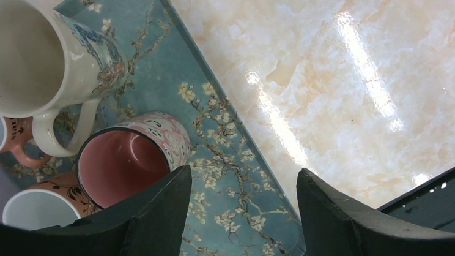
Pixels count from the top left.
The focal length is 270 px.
<question>Suppose the picture is shown in a mirror. Does the mug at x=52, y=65 then appear on the left?</question>
<answer>no</answer>
<question>Which image half, right or left, should the arm drop a lid in so it shares a side with the mug?</question>
<answer>left</answer>
